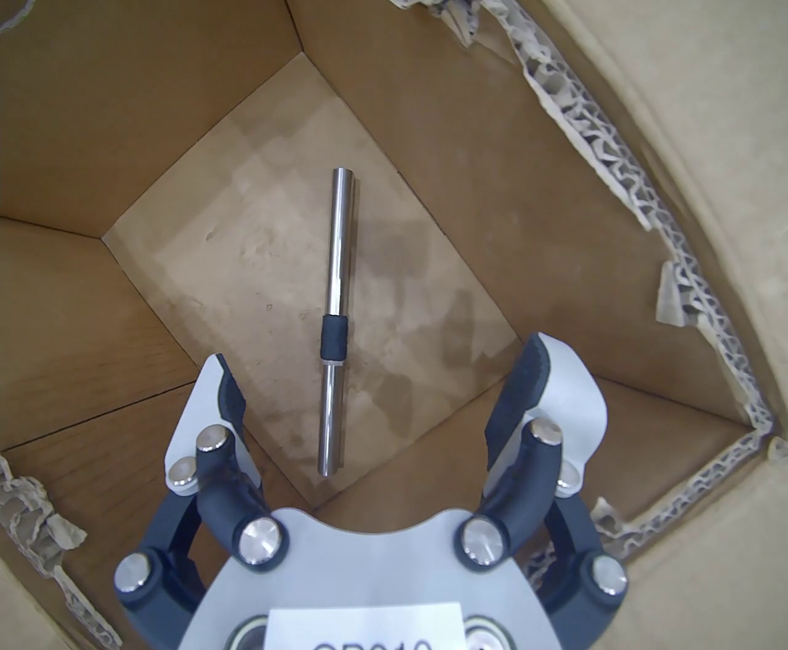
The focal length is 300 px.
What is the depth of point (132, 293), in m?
0.24
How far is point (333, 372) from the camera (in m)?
0.23
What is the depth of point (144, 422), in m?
0.18
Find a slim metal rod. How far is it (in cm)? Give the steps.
Position in the image: (337, 266)
Endpoints: (327, 478), (344, 168)
Apparent span = sqrt((344 - 327)**2 + (478 - 168)**2) = 310 px
Actual span ~ 23.8 cm
Distance from the camera = focal length * actual span / apparent span = 300 * 23.8 / 310 = 23.0 cm
